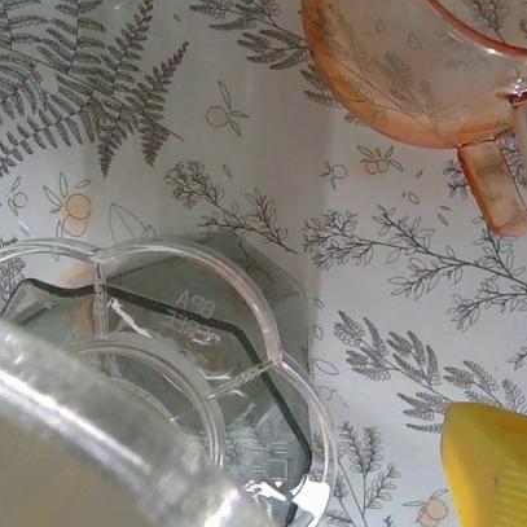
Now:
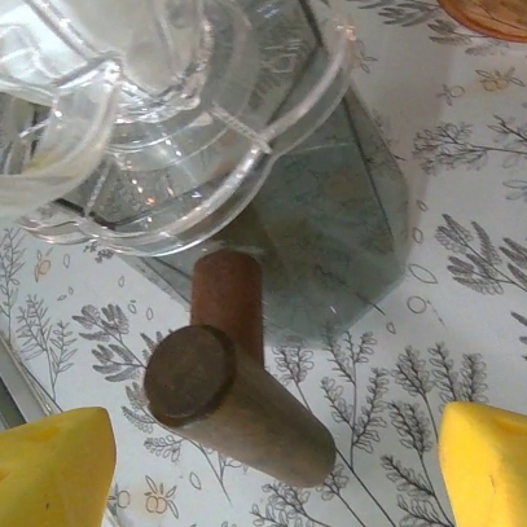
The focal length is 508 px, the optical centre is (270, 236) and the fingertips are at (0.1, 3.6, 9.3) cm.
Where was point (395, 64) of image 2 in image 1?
[270, 125]
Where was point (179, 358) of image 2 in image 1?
out of view
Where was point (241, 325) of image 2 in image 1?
out of view
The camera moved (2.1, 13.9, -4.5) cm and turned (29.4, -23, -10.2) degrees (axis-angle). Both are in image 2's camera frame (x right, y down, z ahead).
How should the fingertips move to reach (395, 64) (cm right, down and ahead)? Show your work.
In image 1: (270, 125)
Lens distortion: small
Corrected for the turn = (270, 125) rotated by (-29.4, 23, 10.2) degrees = (489, 419)
Disparity in y = 419 - 64 = 355 px
Pixels from centre = 419 - 236 = 183 px
Depth = (focal length * move down - pixels from centre * move ahead) / disparity = (508 * 13.9 - 183 * (-4.5)) / 355 = (7061.2 - (-823.5)) / 355 = 7884.7 / 355 = 22.2 cm
Right of the camera = (x - centre x) * depth / focal length = (395 - 270) * 22.2 / 508 = 5.5 cm
Down from the camera = (y - centre y) * depth / focal length = (64 - 236) * 22.2 / 508 = -7.5 cm
Offset = (right, down, depth) - fingertips = (5.5, -7.5, 22.2) - (0.1, 3.6, 9.3) = (5.4, -11.1, 12.9) cm
Would the fingertips close on that exact spot? no
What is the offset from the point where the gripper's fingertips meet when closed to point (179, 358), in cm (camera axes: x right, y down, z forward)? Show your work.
In image 1: out of view, so can't triangulate
Depth ~ 9.3 cm
Right of the camera = (x - centre x) * depth / focal length = (179 - 270) * 9.3 / 508 = -1.7 cm
Down from the camera = (y - centre y) * depth / focal length = (358 - 236) * 9.3 / 508 = 2.2 cm
Offset = (right, down, depth) - fingertips = (-1.7, 2.2, 9.3) - (0.1, 3.6, 9.3) = (-1.8, -1.4, 0.0) cm
Would the fingertips close on that exact spot? maybe
